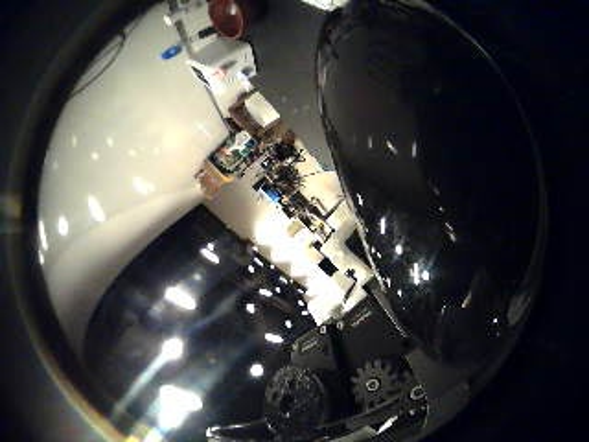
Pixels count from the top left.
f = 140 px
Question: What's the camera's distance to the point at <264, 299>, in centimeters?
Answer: Estimated at 434.8 cm.

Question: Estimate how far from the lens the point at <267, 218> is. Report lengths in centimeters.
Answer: The point at <267, 218> sits about 556.7 cm away.

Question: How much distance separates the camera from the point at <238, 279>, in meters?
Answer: It's about 4.159 m away.

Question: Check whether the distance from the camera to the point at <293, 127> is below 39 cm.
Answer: No

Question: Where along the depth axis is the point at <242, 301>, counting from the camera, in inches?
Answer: I'd say 141.8 in.

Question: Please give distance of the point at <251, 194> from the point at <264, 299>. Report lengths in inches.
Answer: About 150.9 in.

